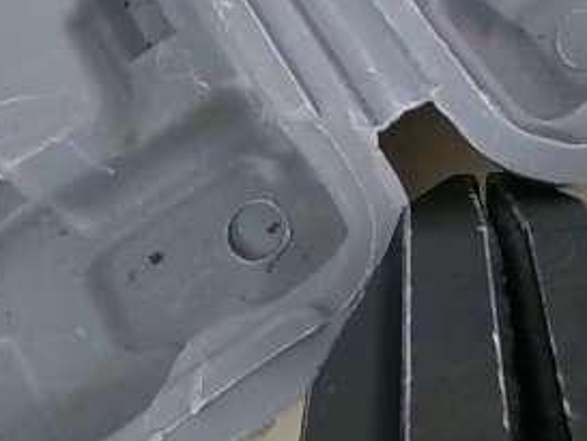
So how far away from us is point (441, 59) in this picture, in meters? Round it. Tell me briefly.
The depth is 0.09 meters.
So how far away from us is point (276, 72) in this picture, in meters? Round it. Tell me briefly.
The depth is 0.09 meters.
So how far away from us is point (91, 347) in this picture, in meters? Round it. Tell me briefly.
The depth is 0.11 meters.
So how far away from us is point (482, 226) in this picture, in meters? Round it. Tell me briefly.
The depth is 0.09 meters.
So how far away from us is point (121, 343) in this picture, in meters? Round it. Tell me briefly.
The depth is 0.11 meters.
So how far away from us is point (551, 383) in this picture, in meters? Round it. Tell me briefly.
The depth is 0.06 meters.
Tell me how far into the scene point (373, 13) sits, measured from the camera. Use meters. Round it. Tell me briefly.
Close to 0.09 meters.
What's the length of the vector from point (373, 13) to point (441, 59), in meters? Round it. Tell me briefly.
Best guess: 0.01 meters.
